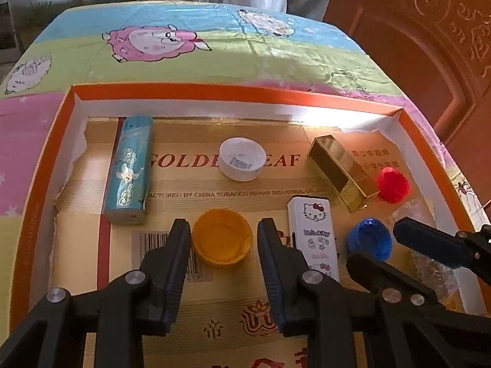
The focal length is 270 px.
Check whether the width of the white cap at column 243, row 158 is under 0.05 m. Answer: Yes.
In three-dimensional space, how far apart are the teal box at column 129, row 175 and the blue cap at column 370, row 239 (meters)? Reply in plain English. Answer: The real-world distance between the teal box and the blue cap at column 370, row 239 is approximately 0.153 m.
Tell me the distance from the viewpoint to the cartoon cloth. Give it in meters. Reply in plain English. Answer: The camera is separated from the cartoon cloth by 0.284 m.
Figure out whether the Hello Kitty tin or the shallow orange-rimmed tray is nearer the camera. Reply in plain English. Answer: From the camera's viewpoint, the closer of the shallow orange-rimmed tray and the Hello Kitty tin is the Hello Kitty tin.
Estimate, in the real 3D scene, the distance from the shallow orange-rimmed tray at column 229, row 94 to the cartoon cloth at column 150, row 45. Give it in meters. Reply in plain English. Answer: Between the shallow orange-rimmed tray and the cartoon cloth, the distance is 0.153 m.
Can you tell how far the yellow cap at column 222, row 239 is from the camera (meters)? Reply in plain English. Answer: From the look of it, the yellow cap at column 222, row 239 is 0.131 m from the camera.
